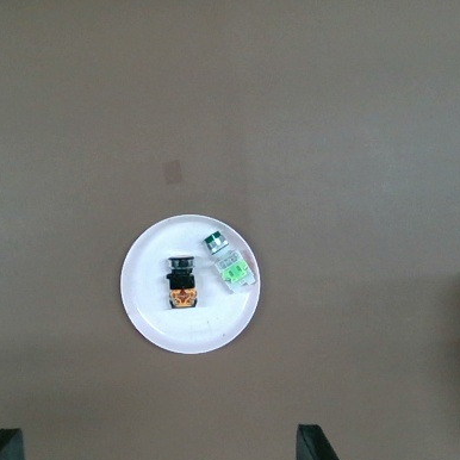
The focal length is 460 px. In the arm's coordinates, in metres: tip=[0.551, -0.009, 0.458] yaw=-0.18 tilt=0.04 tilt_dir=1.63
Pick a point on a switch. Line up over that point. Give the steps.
Switch: at (185, 285)
Spot straight below the gripper: (188, 294)
Offset right in the image ≈ -0.003 m
Offset up in the image ≈ 0.012 m
Image right, in the arm's axes = (cos(yaw), sin(yaw)) = (cos(-0.18), sin(-0.18)) = (0.984, -0.179)
Image up, in the arm's axes = (-sin(yaw), cos(yaw)) = (0.179, 0.984)
Move = offset right * image right + offset up * image up = -0.003 * (0.984, -0.179) + 0.012 * (0.179, 0.984) = (-0.001, 0.012) m
Target = tip + move = (0.551, -0.009) + (-0.001, 0.012) = (0.550, 0.003) m
Distance to move = sqrt((-0.001)^2 + 0.012^2) = 0.012 m
Lined up before moving (within 0.02 m)? 0.012 < 0.02, so yes
